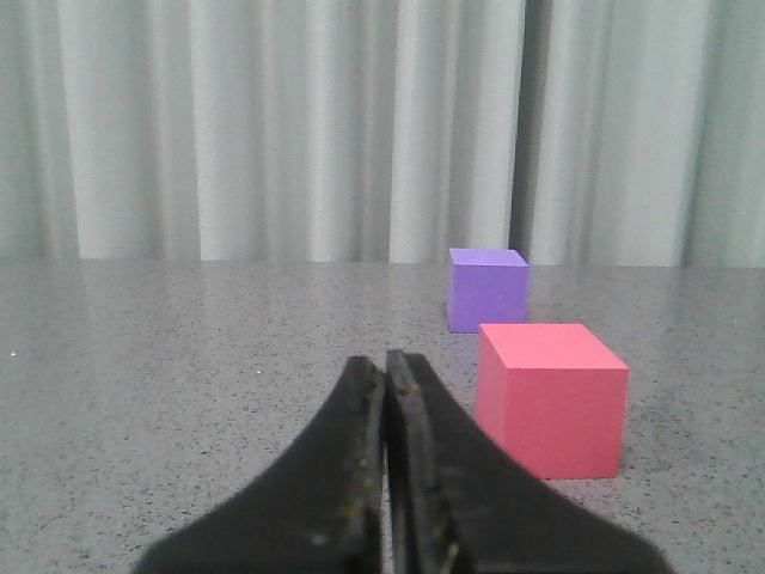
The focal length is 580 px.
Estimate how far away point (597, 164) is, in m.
0.736
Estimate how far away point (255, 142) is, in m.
0.719
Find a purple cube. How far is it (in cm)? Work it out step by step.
Location: (487, 278)
Endpoints: (448, 290), (527, 290)
Size in pixels = 527 - 448 = 79 px
Real size: about 6.5 cm
Distance = focal length * real size / size in pixels = 580 * 6.5 / 79 = 47.7 cm
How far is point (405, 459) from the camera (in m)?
0.090
